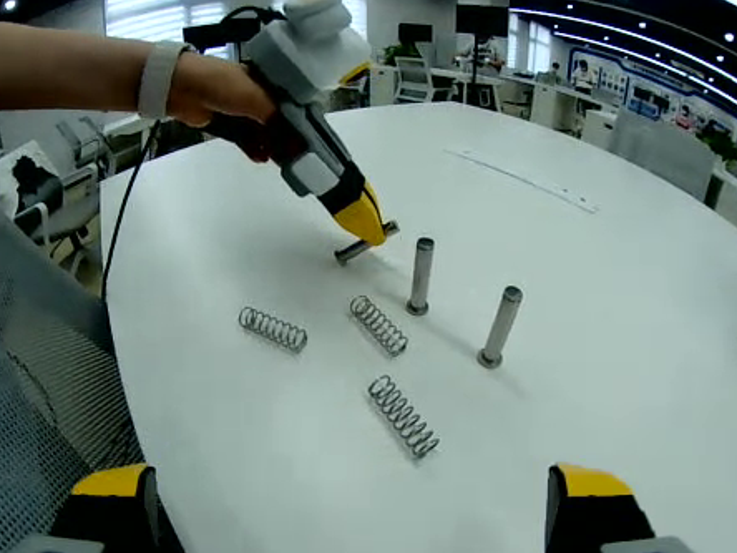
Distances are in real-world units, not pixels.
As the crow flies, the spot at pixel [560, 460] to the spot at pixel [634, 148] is 135.5 cm.
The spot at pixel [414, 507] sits 14.7 cm from the camera.
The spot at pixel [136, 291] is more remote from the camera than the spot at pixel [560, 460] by 11.9 cm.
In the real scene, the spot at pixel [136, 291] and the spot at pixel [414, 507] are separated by 29.7 cm, point to point.
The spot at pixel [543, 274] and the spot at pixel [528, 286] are 3.1 cm apart.
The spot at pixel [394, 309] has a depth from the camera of 26.7 cm.
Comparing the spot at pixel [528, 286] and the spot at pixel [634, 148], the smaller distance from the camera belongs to the spot at pixel [528, 286].
